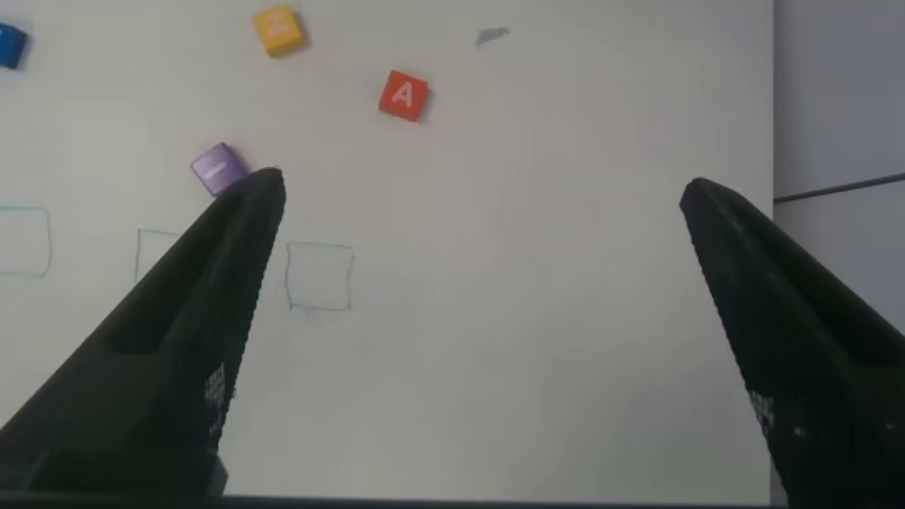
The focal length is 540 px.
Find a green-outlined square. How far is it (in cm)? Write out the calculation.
Pixel: (9, 231)
Edge pixels: (8, 207), (8, 274)
Apparent size = 274 - 207 = 67 px
True size ≈ 4.9 cm
Depth = focal length · true size / apparent size = 540 · 4.9 / 67 = 39.5 cm
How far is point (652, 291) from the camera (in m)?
0.43
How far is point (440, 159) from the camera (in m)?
0.43
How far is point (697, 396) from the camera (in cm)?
42.5
